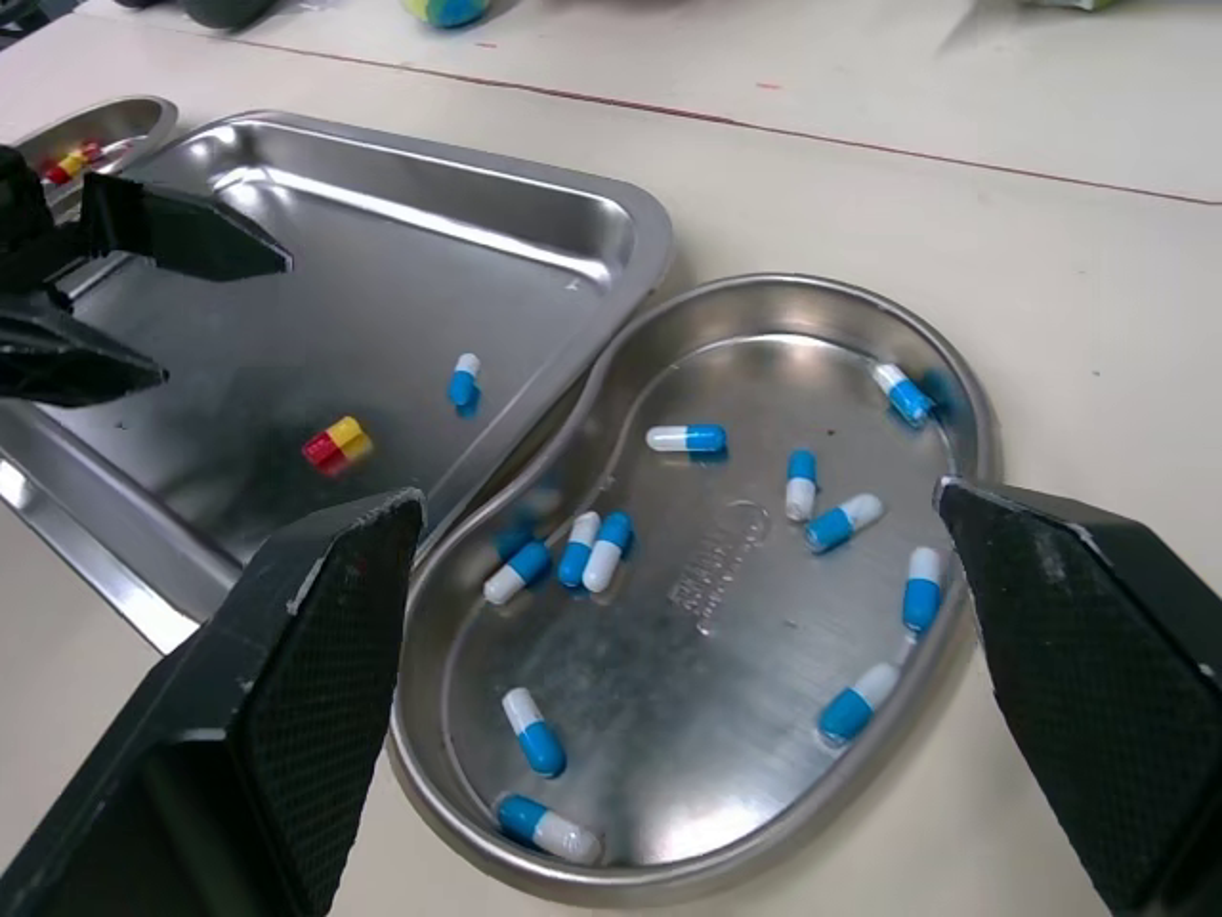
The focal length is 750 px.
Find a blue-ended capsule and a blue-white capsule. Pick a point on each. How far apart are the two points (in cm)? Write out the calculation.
Blue-ended capsule: at (701, 438), depth ≈ 21.1 cm
Blue-white capsule: at (854, 514), depth ≈ 18.6 cm
Difference in the image plane ≈ 4.0 cm
Depth difference = 21.1 - 18.6 = 2.5 cm
Straight-line distance = sqrt(difference in the image plane^2 + depth difference^2) = sqrt(4.0^2 + 2.5^2) = 4.7 cm
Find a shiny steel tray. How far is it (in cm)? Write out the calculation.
Position in the image: (680, 682)
Edge pixels: (477, 863), (932, 330)
Apparent size = sqrt((932 - 477)^2 + (863 - 330)^2) = 701 px
Physical size ≈ 16.8 cm
Depth = focal length * physical size / apparent size = 750 * 16.8 / 701 = 18.0 cm
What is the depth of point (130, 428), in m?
0.281
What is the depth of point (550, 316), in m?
0.267
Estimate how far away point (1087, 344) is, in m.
0.203
